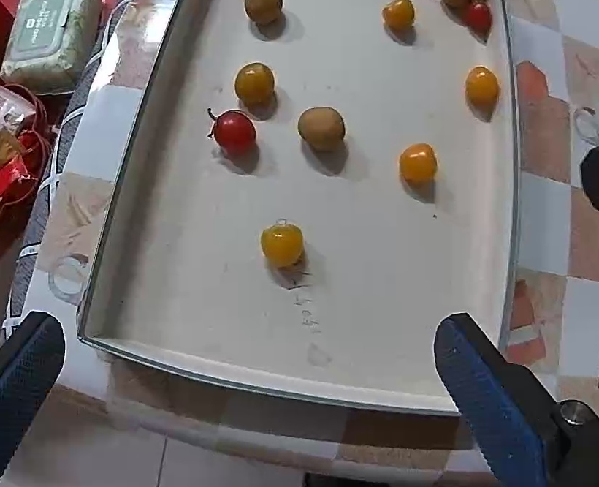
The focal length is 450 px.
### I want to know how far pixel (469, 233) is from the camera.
10.0 in from the camera.

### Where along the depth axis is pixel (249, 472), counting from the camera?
That's 30.8 in.

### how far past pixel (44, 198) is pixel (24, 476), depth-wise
It's 19.2 in farther away.

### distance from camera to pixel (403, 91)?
It's roughly 10.5 in from the lens.

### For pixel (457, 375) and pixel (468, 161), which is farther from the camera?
Pixel (468, 161), I'd say.

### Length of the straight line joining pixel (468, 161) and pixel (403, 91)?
I get 2.4 in.

